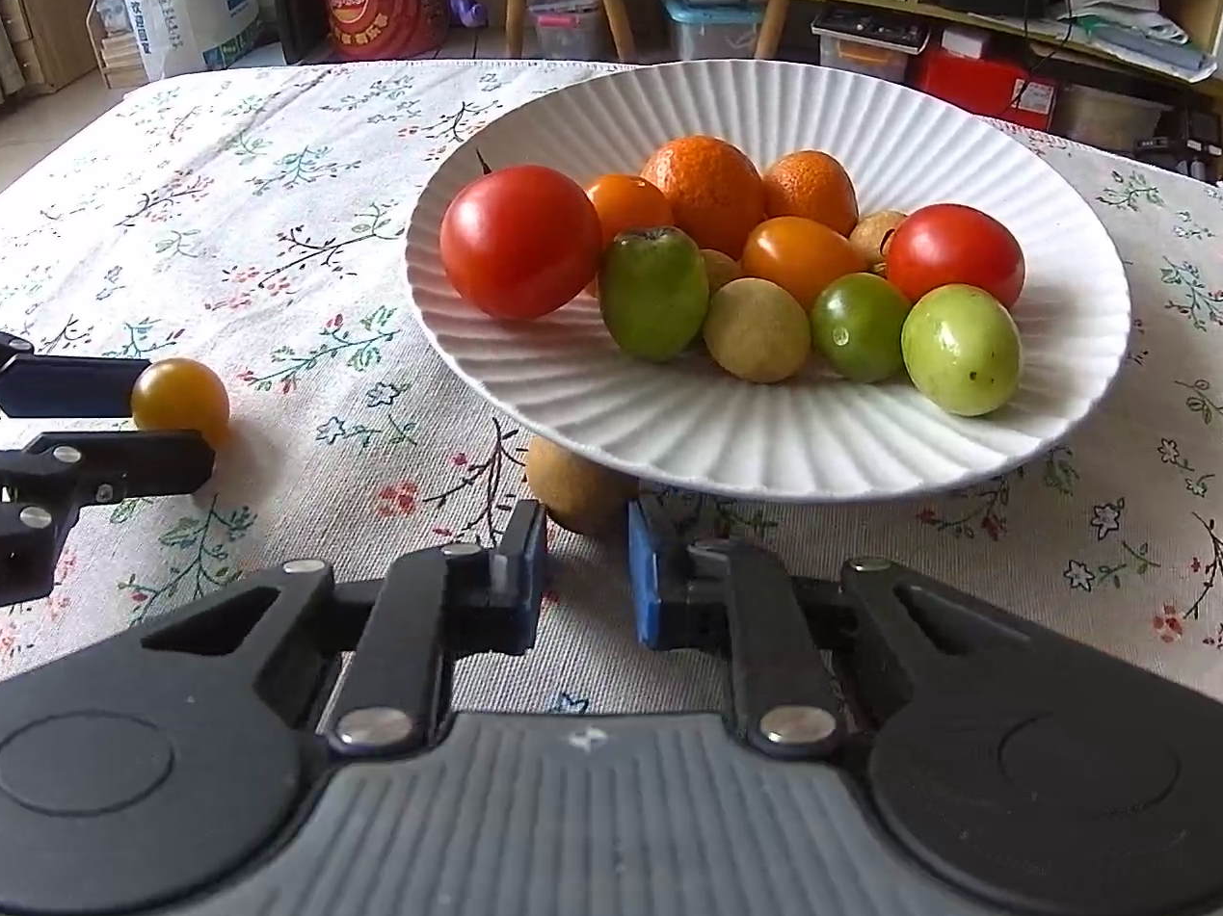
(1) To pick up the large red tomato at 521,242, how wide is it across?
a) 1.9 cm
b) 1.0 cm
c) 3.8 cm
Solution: c)
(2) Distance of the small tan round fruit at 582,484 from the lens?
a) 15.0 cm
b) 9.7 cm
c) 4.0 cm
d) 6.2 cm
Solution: a)
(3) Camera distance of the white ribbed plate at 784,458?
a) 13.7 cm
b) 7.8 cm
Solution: a)
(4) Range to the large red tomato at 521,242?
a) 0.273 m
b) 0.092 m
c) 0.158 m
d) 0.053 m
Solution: c)
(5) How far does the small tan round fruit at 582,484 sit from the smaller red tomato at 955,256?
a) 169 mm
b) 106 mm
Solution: b)
